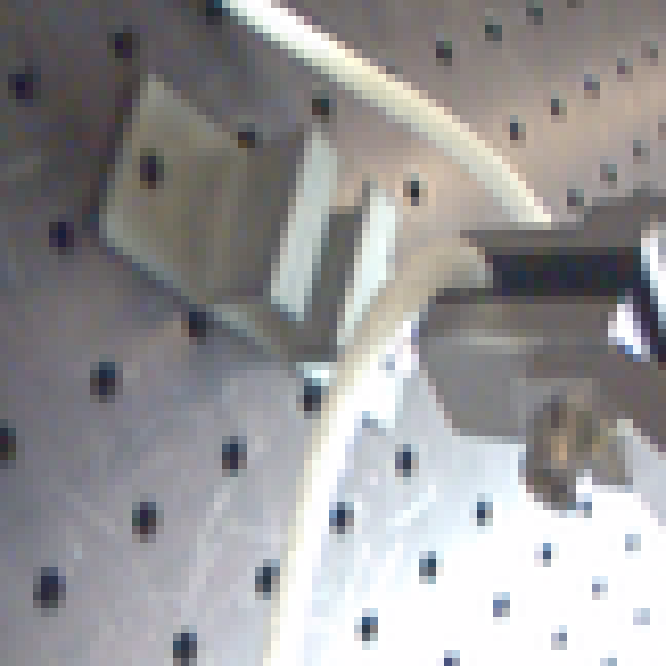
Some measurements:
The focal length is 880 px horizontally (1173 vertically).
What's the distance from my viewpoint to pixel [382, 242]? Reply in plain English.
Relative to the camera, pixel [382, 242] sits at a depth of 18.8 cm.
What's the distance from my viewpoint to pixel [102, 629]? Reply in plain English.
Relative to the camera, pixel [102, 629] sits at a depth of 17.3 cm.
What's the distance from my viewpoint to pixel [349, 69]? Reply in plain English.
Relative to the camera, pixel [349, 69] sits at a depth of 19.8 cm.
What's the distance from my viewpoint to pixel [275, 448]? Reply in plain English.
Relative to the camera, pixel [275, 448] sits at a depth of 20.2 cm.
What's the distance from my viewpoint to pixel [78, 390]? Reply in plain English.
Relative to the camera, pixel [78, 390] sits at a depth of 17.1 cm.
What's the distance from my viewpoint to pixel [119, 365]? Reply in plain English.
Relative to the camera, pixel [119, 365] sits at a depth of 17.7 cm.
